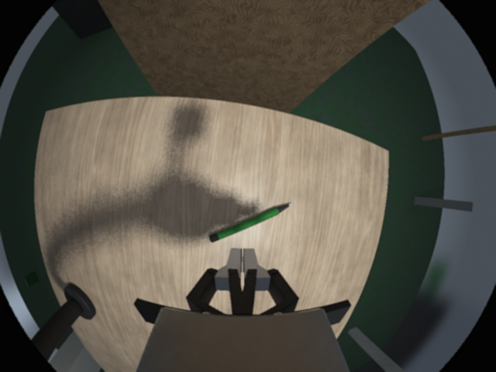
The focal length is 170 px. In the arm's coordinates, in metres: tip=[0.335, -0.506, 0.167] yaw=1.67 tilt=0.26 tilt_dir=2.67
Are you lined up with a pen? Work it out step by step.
Pen: at (247, 223)
Going straight down, the gripper lands at: (234, 230)
Offset right in the picture ≈ 0.016 m
Offset up in the picture ≈ 0.009 m
Picture right, in the arm's axes = (cos(yaw), sin(yaw)) = (cos(1.67), sin(1.67)) = (-0.099, 0.995)
Picture up, in the arm's axes = (-sin(yaw), cos(yaw)) = (-0.995, -0.099)
Move = offset right × picture right + offset up × picture up = 0.016 × (-0.099, 0.995) + 0.009 × (-0.995, -0.099) = (-0.011, 0.015) m
New position = tip + move = (0.335, -0.506) + (-0.011, 0.015) = (0.324, -0.491) m
Length of the move = √((-0.011)² + 0.015²) = 0.019 m
Lined up (within 0.02 m)? 0.019 < 0.02, so yes
